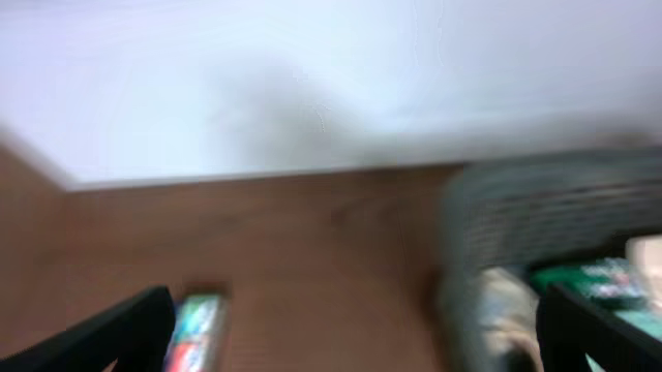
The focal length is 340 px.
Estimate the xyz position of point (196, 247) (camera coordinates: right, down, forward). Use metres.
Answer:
(-0.242, 0.107, 0.589)

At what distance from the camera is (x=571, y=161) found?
0.313 meters

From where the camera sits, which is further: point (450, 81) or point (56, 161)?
point (56, 161)

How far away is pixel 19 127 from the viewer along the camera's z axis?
1.748ft

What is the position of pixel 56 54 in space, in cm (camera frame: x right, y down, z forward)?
(-35.5, -17.0, 42.6)

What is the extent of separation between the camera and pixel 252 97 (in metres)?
0.499

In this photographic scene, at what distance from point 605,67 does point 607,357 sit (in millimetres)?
563

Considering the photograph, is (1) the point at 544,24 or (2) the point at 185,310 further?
(2) the point at 185,310

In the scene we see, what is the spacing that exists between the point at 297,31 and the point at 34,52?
0.335m

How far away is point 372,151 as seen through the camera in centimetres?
62.0

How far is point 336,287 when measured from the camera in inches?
21.12

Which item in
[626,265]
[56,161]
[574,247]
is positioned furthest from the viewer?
[56,161]

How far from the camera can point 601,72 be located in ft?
1.577

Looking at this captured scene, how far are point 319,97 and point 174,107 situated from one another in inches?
8.79

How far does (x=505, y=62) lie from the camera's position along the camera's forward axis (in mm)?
460

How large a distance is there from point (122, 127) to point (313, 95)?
322mm

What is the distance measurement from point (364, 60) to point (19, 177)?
1.899 ft

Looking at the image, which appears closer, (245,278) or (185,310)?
(185,310)

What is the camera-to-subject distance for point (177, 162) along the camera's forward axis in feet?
2.085

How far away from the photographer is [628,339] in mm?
63

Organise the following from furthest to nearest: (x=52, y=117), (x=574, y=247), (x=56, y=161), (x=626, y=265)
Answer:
(x=56, y=161), (x=52, y=117), (x=574, y=247), (x=626, y=265)

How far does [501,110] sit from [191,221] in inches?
22.43

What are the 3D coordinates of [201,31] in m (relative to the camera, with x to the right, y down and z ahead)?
(-0.160, -0.188, 0.405)
